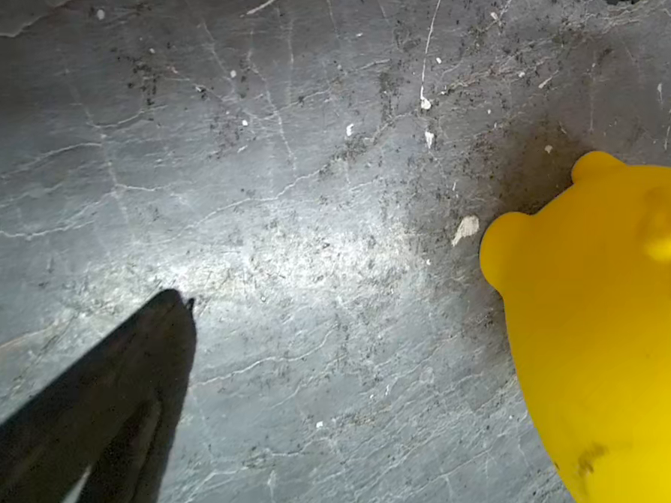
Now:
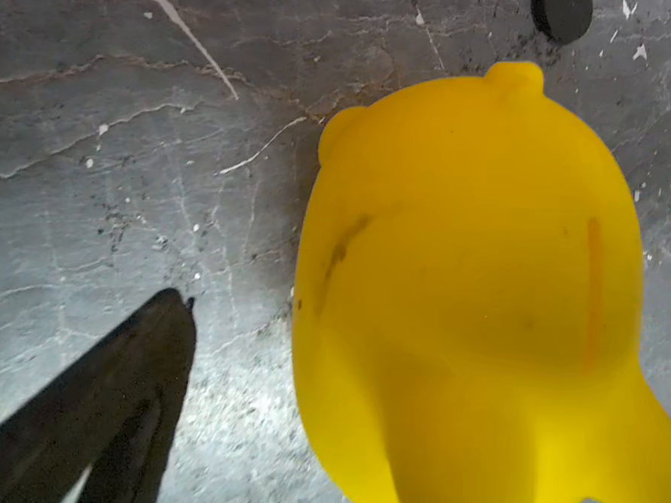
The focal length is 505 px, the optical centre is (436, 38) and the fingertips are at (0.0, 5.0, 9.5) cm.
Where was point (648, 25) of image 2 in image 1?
out of view
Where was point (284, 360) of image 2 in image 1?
[351, 197]
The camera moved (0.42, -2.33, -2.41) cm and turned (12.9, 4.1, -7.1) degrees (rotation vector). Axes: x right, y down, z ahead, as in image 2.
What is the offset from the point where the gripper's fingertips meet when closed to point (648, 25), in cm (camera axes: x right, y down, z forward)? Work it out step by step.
Same point in image 1: out of view, so can't triangulate
Depth by eye ≈ 28.3 cm
Right of the camera = (x − centre x) × depth ÷ focal length = (648 − 436) × 28.3 ÷ 505 = 11.9 cm
Down from the camera = (y − centre y) × depth ÷ focal length = (25 − 38) × 28.3 ÷ 505 = -0.7 cm
From the fingertips = (right, down, depth) − fingertips = (11.9, -0.7, 28.3) − (0.0, 5.0, 9.5) = (11.9, -5.7, 18.8) cm
Between the fingers? no
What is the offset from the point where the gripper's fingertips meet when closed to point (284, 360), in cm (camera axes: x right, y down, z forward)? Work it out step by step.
Same point in image 1: (351, 197)
Lens distortion: small, but non-square pixels can throw off triangulation
Depth by eye ≈ 17.8 cm
Right of the camera ≈ -5.4 cm
Down from the camera ≈ 10.7 cm
From the fingertips = (right, down, depth) − fingertips = (-5.4, 10.7, 17.8) − (0.0, 5.0, 9.5) = (-5.4, 5.7, 8.3) cm
Between the fingers? no
